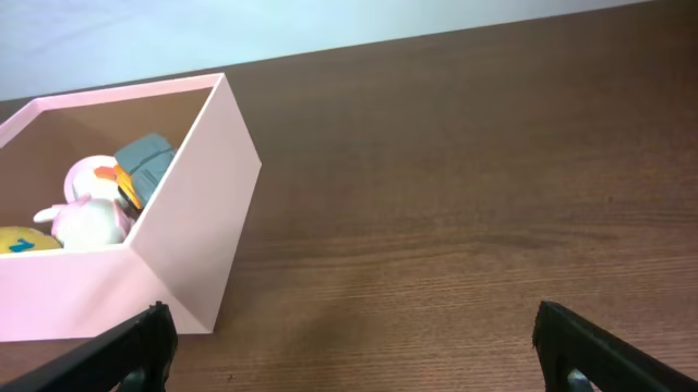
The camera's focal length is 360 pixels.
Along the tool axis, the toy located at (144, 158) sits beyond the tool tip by 7.5 inches.
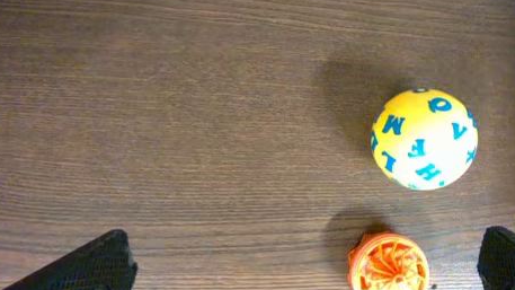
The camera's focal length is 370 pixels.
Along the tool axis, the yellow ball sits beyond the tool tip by 4.5 inches.
